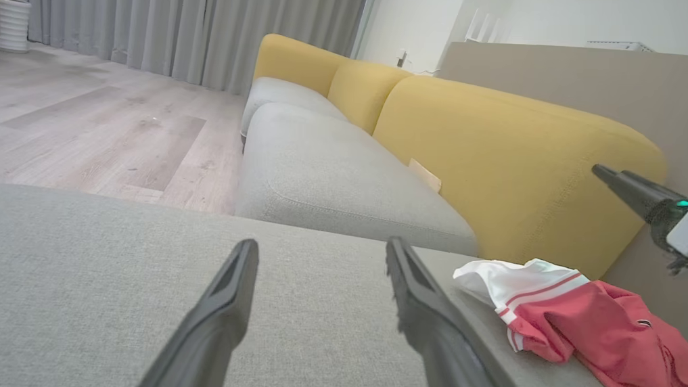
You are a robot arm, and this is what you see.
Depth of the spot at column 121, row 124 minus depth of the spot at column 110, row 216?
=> ~1321 mm
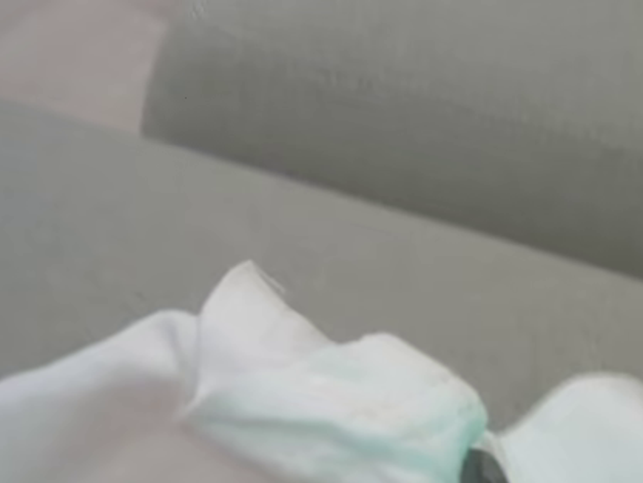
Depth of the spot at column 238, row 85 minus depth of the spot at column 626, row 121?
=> ~70 mm
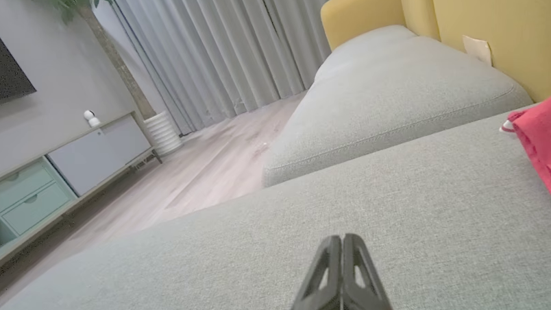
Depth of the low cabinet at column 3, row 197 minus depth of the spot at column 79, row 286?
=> ~1597 mm
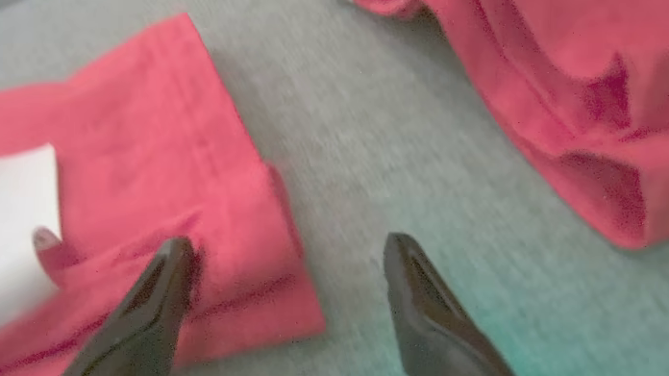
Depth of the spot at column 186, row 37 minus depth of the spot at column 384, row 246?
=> ~41 mm
